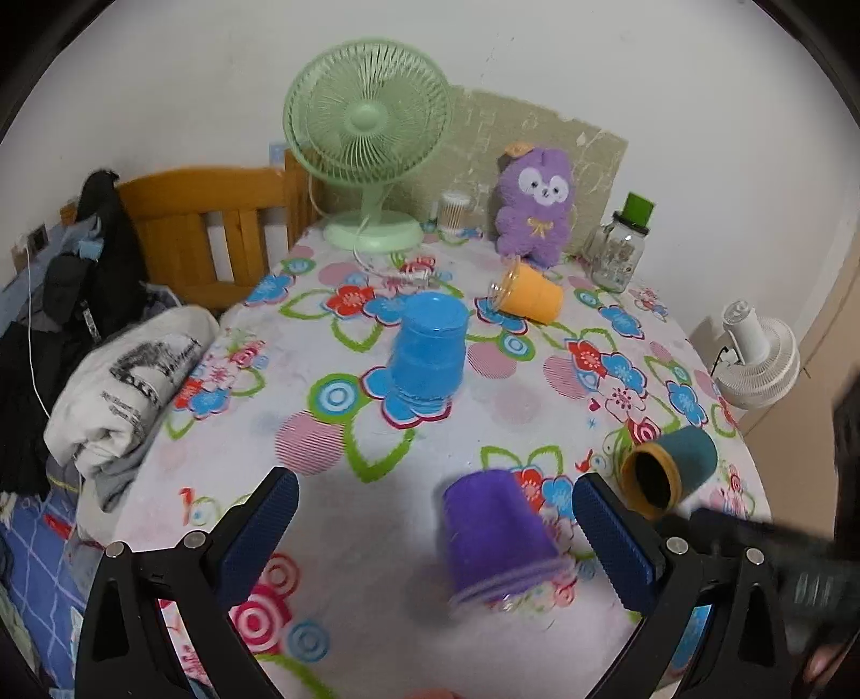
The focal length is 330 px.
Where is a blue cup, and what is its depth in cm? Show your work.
Position in the image: (428, 355)
Opposite edges: (420, 408), (437, 293)
Apparent size = sqrt((437 - 420)^2 + (408 - 293)^2) = 116 px
Physical size: about 10.0 cm
Depth = focal length * physical size / apparent size = 330 * 10.0 / 116 = 28.4 cm
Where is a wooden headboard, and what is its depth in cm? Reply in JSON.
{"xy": [177, 222], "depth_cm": 54.0}
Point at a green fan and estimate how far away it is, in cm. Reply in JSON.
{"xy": [368, 107], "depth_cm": 29.1}
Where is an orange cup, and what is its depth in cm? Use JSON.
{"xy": [527, 294], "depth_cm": 37.2}
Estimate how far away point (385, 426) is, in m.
0.272
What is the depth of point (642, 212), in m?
0.426
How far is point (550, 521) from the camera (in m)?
0.229
